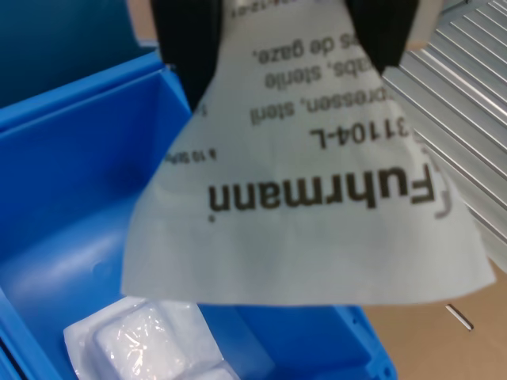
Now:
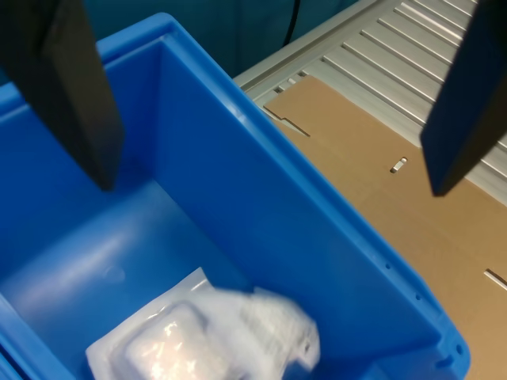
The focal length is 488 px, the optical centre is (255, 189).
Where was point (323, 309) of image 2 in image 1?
[277, 322]
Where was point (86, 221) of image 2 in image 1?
[80, 217]
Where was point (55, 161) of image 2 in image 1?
[56, 165]
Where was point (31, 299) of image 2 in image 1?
[22, 281]
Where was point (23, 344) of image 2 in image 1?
[5, 320]
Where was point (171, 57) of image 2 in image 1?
[166, 87]
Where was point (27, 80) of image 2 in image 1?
moved
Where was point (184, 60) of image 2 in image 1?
[176, 91]
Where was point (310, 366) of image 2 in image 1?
[259, 371]
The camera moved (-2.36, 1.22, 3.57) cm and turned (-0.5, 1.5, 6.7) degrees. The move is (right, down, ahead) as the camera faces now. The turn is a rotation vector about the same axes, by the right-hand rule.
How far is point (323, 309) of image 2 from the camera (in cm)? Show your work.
Same point in image 1: (277, 322)
Lens distortion: small
Corrected for the turn = (277, 322) rotated by (0.5, -1.5, -6.7) degrees = (279, 315)
Shift in x = 279 - 323 = -44 px
Pixels from centre = 279 - 255 = 24 px
Depth = (focal length * move right - pixels from centre * move ahead) / shift = (488 * (-2.36) - 24 * 3.57) / (-44) = (-1151.68 - 85.68) / (-44) = -1237.36 / (-44) = 28.1 cm
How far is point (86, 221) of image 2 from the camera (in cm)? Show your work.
Same point in image 1: (80, 217)
Lens distortion: small
Corrected for the turn = (80, 217) rotated by (0.5, -1.5, -6.7) degrees = (70, 234)
Shift in x = 70 - 86 = -16 px
Pixels from centre = 70 - 255 = -185 px
Depth = (focal length * move right - pixels from centre * move ahead) / shift = (488 * (-2.36) - (-185) * 3.57) / (-16) = (-1151.68 - (-660.45)) / (-16) = -491.23 / (-16) = 30.7 cm
